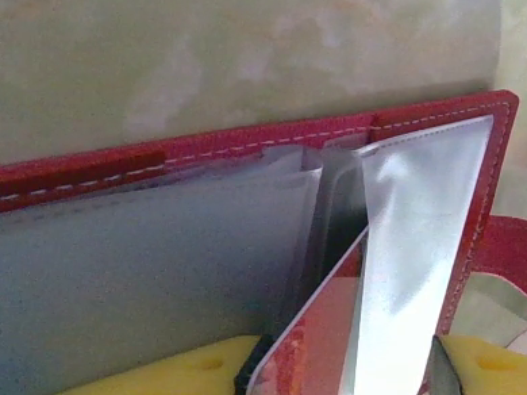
lateral/vertical alignment correction for the red card seen at (311, 363)
Use millimetres.
Answer: Left: 7 mm, down: 4 mm.
